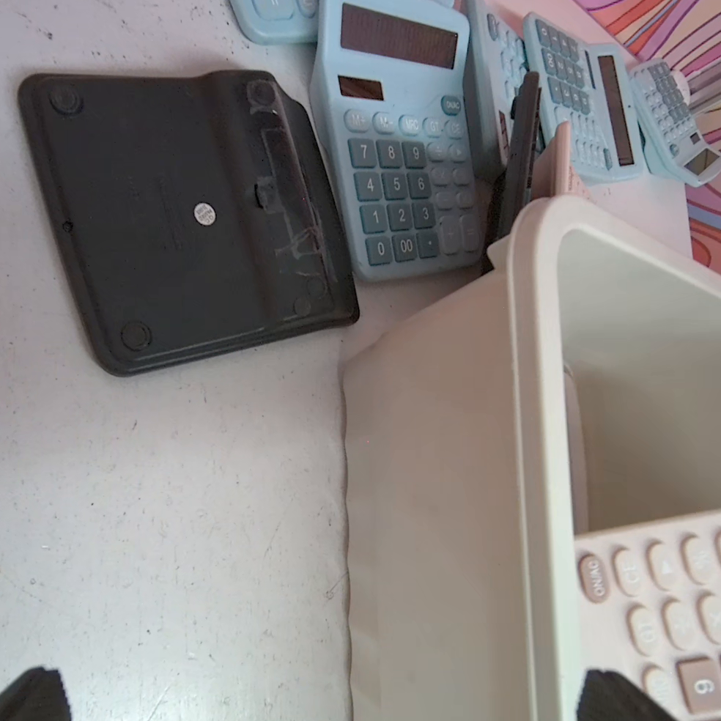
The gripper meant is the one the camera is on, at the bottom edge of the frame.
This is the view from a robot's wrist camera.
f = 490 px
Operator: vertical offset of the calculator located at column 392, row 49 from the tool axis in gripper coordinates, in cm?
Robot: up 14.1 cm
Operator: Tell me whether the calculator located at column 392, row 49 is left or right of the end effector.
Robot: right
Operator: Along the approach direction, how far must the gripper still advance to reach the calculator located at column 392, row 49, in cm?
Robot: about 28.8 cm
